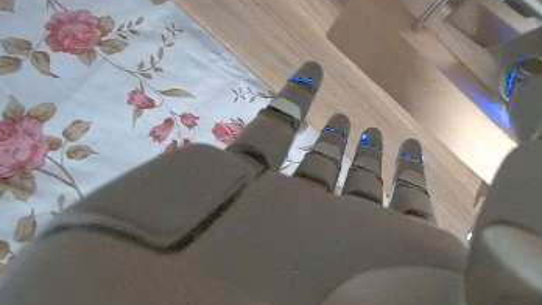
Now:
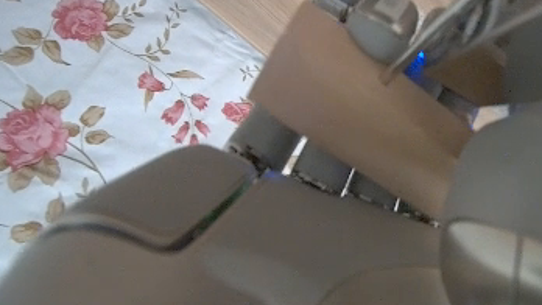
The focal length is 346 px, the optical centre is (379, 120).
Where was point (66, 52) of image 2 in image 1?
[55, 64]
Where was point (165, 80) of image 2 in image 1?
[156, 97]
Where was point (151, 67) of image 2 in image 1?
[143, 84]
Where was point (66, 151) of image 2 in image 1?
[43, 166]
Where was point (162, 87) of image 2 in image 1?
[152, 105]
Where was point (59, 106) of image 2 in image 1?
[42, 119]
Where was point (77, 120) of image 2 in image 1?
[59, 134]
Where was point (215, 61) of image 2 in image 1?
[208, 81]
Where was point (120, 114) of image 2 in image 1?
[106, 129]
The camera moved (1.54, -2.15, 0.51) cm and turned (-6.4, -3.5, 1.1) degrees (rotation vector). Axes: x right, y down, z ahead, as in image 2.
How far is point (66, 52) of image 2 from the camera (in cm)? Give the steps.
In image 1: (55, 64)
Lens distortion: small
Corrected for the turn = (55, 64) rotated by (6.4, 3.5, -1.1) degrees = (85, 33)
Shift in x = 85 − 66 = 19 px
Pixels from centre = 85 − 379 = -294 px
Depth = (focal length × move right − pixels from centre × move ahead) / shift = (346 × 1.54 − (-294) × 0.51) / 19 = (532.84 − (-149.94)) / 19 = 682.78 / 19 = 35.9 cm
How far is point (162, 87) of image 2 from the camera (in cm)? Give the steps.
In image 1: (152, 105)
Lens distortion: small
Corrected for the turn = (152, 105) rotated by (6.4, 3.5, -1.1) degrees = (178, 71)
Shift in x = 178 − 162 = 16 px
Pixels from centre = 178 − 379 = -201 px
Depth = (focal length × move right − pixels from centre × move ahead) / shift = (346 × 1.54 − (-201) × 0.51) / 16 = (532.84 − (-102.51)) / 16 = 635.35 / 16 = 39.7 cm
